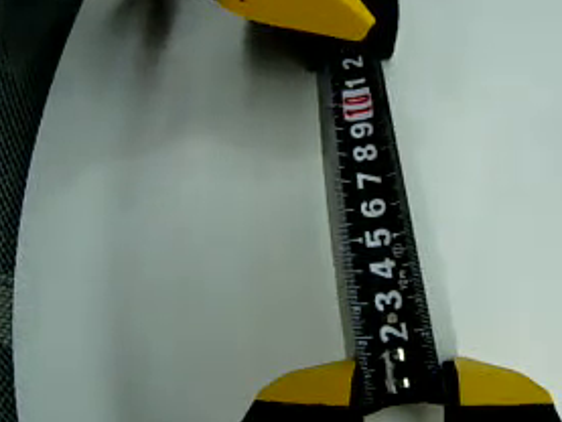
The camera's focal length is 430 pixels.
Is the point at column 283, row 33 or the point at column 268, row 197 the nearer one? The point at column 268, row 197
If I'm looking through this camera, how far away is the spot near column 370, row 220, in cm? ~12.2 centimeters
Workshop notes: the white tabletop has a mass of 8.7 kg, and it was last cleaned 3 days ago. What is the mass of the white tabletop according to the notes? 8.7 kg
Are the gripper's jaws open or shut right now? The gripper is open, with a gap between its two jaws.
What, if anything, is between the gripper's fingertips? The end of a black measuring tape
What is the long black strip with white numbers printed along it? A tape measure
